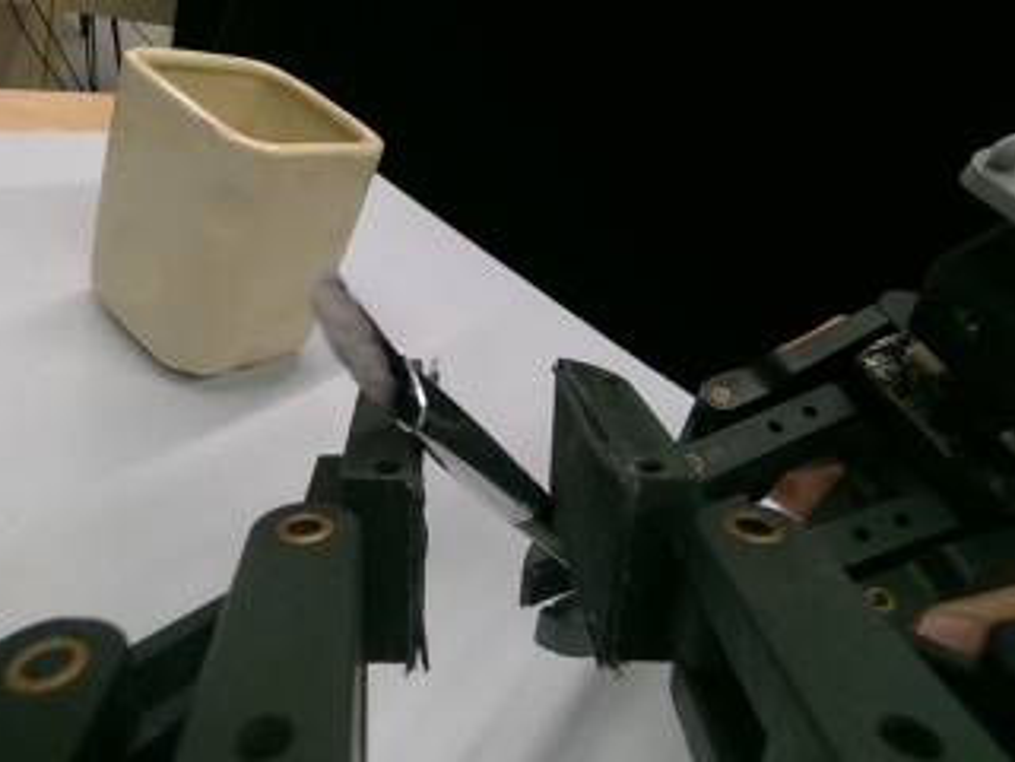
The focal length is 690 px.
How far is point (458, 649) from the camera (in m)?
0.236
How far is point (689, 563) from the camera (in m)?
0.077
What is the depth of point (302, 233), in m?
0.260
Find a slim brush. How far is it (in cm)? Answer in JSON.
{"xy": [429, 420], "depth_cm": 9.0}
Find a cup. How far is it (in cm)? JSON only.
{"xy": [223, 204], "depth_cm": 23.2}
